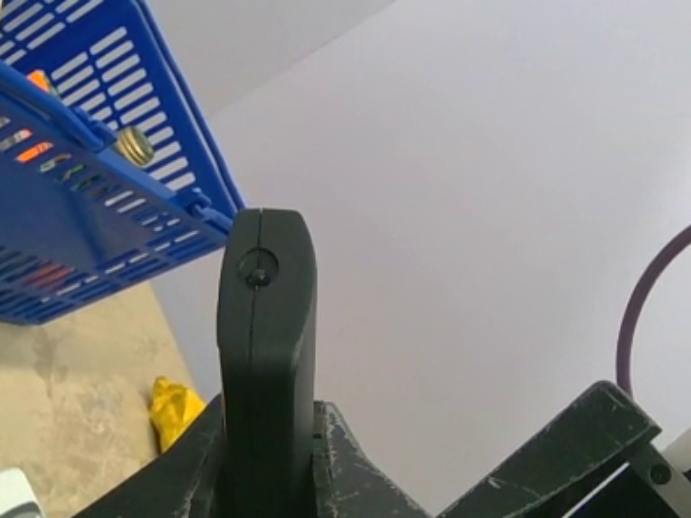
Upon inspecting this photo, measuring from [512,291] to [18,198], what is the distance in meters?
0.594

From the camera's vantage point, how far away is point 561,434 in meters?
0.206

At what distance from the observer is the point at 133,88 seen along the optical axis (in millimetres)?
617

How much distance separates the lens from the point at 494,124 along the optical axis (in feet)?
2.877

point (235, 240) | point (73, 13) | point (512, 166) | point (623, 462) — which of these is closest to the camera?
point (235, 240)

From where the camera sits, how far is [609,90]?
855mm

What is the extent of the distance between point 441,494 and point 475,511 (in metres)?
0.638

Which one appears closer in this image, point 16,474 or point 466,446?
point 16,474

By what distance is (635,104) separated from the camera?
33.23 inches

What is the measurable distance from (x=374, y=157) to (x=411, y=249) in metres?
0.132

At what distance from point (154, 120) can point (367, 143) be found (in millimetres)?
354

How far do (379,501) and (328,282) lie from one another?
31.08 inches

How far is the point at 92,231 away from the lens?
447mm

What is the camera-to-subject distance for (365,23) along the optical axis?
0.945 m

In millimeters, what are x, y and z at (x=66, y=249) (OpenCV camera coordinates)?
(-188, -7, 454)

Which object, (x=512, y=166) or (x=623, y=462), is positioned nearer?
(x=623, y=462)

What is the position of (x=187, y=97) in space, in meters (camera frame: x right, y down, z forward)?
(-0.142, -0.145, 0.622)

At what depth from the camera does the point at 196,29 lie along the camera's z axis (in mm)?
798

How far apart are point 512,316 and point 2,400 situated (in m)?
0.561

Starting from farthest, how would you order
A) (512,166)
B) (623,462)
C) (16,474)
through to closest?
(512,166)
(16,474)
(623,462)

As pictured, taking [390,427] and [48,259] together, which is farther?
[390,427]

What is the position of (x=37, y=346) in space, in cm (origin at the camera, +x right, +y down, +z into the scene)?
(-26.1, 7.4, 56.6)

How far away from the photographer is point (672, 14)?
2.816 ft
